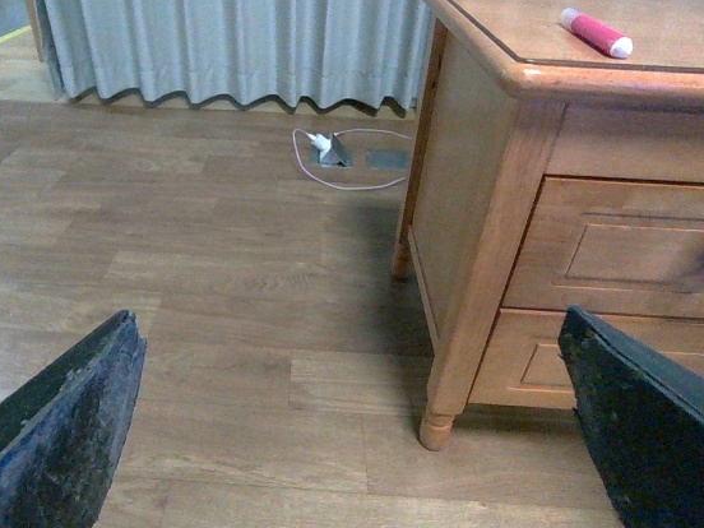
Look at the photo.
If I pad the canvas so the dresser at 555,186 ends up centred, which side needs the extra padding, left or right?
right
Which border of the frame, right or left, lies furthest from the dresser at 555,186?
left
